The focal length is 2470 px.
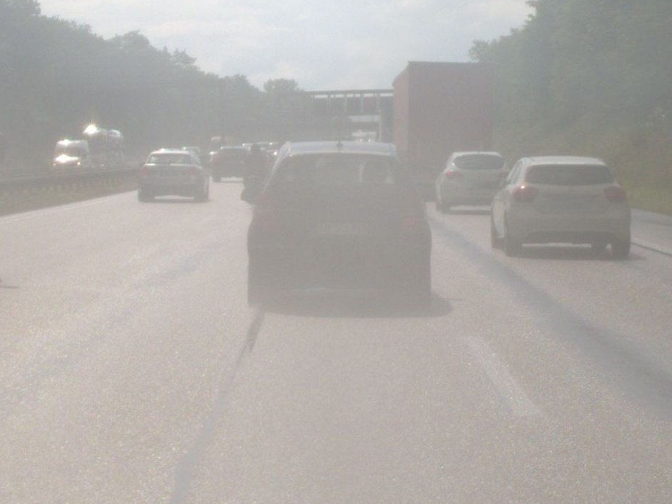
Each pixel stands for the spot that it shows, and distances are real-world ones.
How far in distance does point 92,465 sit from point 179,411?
7.45 ft

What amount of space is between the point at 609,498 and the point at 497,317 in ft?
36.6

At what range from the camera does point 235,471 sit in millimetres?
11426

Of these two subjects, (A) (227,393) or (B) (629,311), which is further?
(B) (629,311)

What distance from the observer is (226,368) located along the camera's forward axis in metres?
16.8

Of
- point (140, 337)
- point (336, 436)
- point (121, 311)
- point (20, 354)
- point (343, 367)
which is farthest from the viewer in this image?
point (121, 311)

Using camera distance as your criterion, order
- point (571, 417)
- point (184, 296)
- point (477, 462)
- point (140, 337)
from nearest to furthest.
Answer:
point (477, 462) → point (571, 417) → point (140, 337) → point (184, 296)

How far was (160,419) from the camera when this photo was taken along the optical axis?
13.6 m

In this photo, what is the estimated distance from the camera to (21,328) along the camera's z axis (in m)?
20.0

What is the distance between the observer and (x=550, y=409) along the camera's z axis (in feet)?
46.7

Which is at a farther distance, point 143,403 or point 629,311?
point 629,311

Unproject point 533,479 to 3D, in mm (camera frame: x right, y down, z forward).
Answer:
(896, 1024, 11241)

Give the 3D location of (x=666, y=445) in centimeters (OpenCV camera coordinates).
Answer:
(167, 97, 1249)

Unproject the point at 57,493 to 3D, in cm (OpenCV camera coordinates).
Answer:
(-121, 104, 1077)

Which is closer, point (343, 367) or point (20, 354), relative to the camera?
point (343, 367)

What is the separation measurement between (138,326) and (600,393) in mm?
5895

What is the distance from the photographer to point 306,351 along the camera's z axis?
18275mm

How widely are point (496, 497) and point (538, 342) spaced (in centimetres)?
825

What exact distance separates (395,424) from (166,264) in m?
17.3

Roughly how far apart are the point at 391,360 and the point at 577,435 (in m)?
4.70

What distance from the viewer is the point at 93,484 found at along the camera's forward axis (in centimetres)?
1114

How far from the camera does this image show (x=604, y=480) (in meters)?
11.2

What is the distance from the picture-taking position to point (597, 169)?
3414 centimetres
